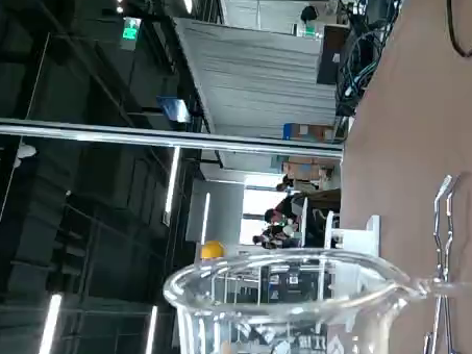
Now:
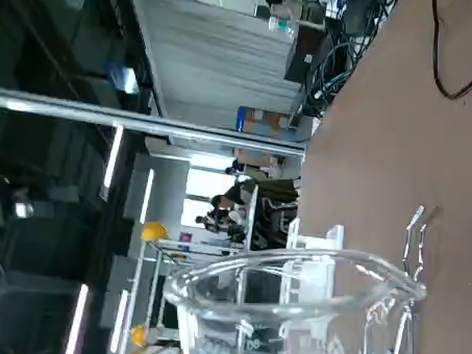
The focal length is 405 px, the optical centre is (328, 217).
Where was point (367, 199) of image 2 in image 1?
[399, 183]
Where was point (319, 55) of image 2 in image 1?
[345, 52]
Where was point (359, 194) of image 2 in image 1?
[392, 180]
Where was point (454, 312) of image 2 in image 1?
out of view
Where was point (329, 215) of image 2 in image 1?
[367, 208]
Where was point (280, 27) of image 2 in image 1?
[308, 32]
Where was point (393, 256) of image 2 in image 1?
[423, 235]
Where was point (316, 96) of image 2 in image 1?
[346, 93]
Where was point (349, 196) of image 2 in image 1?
[383, 184]
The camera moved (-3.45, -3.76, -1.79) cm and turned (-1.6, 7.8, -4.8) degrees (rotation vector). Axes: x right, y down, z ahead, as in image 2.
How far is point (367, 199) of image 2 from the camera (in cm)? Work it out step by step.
Same point in image 1: (399, 183)
Lens distortion: small
With the camera's turn undone = (399, 183) rotated by (1.6, -7.8, 4.8) degrees = (346, 176)
Shift in y = 176 − 199 = -23 px
Pixels from centre = 176 − 217 = -41 px
Depth = (focal length × move down − pixels from centre × move ahead) / shift = (405 × (-3.76) − (-41) × (-1.79)) / (-23) = (-1522.8 − 73.39) / (-23) = -1596.19 / (-23) = 69.4 cm
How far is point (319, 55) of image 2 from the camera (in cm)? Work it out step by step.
Same point in image 1: (345, 52)
Lens distortion: small
With the camera's turn undone = (345, 52) rotated by (1.6, -7.8, 4.8) degrees = (304, 38)
Shift in y = 38 − 55 = -17 px
Pixels from centre = 38 − 217 = -179 px
Depth = (focal length × move down − pixels from centre × move ahead) / shift = (405 × (-3.76) − (-179) × (-1.79)) / (-17) = (-1522.8 − 320.41) / (-17) = -1843.21 / (-17) = 108.4 cm
